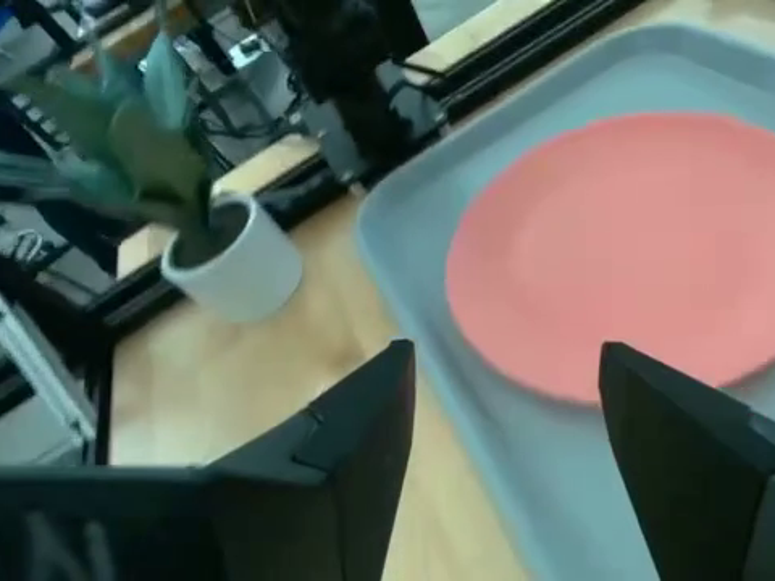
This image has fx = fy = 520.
the plate seen at [649, 242] forward distance from tips along the tool axis: 25.4 cm
lateral correction for the plate seen at [649, 242]: right
